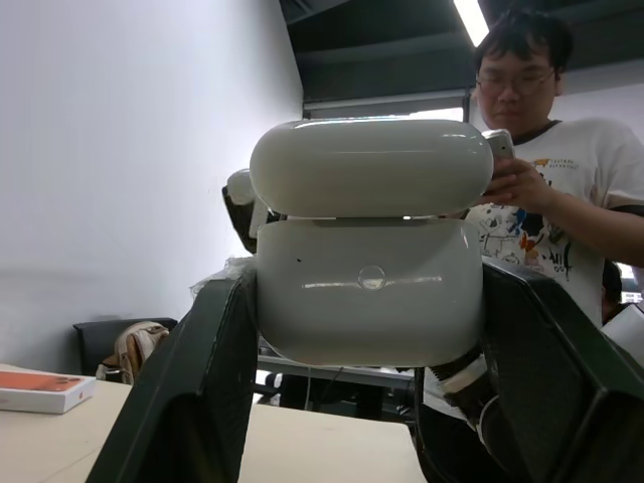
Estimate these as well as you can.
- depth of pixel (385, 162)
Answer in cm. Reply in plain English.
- Roughly 8.0 cm.
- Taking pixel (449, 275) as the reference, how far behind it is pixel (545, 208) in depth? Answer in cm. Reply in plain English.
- It's 56.4 cm farther away.
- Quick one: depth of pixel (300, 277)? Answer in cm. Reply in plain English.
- Around 8.8 cm.
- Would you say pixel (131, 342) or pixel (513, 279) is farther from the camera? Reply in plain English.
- That's pixel (131, 342).
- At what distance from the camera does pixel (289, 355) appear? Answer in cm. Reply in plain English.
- Estimated at 9.1 cm.
